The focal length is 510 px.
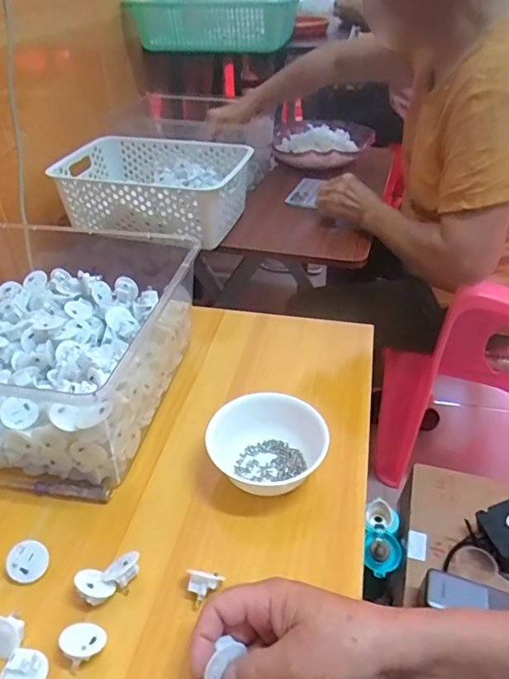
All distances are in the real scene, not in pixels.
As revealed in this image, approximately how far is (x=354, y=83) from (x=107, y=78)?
1.940 ft

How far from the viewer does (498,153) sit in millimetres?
650

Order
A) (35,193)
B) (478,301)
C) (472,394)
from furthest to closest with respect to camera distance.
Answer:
(472,394), (35,193), (478,301)

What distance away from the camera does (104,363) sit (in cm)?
50.3

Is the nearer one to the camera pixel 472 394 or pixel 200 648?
pixel 200 648

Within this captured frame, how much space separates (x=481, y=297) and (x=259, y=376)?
356 mm

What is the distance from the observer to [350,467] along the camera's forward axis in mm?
516

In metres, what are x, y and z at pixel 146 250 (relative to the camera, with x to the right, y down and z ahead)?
(-0.161, -0.132, 0.764)

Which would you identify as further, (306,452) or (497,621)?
(306,452)

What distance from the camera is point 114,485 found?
0.505m

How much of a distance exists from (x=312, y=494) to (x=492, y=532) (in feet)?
1.228

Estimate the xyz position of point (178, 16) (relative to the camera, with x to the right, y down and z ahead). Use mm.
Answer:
(-166, -707, 1124)

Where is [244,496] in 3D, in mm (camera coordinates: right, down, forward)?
(-9, 148, 485)

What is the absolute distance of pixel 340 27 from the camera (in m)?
1.432

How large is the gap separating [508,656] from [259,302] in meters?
0.749

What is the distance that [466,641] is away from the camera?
325 millimetres

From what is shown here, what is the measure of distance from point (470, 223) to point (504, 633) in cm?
51.4

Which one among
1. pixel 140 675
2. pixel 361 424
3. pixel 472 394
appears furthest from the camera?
pixel 472 394

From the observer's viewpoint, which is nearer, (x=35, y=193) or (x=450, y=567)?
(x=450, y=567)

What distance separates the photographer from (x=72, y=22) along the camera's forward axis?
100.6cm

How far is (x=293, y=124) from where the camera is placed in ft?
3.900

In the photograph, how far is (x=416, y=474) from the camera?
84.2 centimetres

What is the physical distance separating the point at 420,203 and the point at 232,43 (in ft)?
2.014
